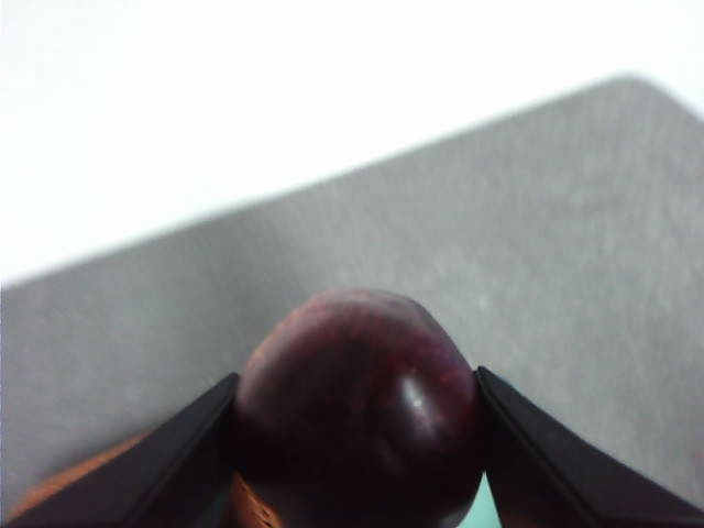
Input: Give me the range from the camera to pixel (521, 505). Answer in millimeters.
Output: 90 millimeters
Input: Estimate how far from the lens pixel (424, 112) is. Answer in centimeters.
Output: 75.6 centimeters
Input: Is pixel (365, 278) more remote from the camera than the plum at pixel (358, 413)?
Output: Yes
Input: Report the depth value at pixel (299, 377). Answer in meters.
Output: 0.090 meters
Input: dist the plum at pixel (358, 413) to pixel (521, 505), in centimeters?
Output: 3.5 centimeters
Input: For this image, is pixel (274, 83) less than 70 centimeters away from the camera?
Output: Yes
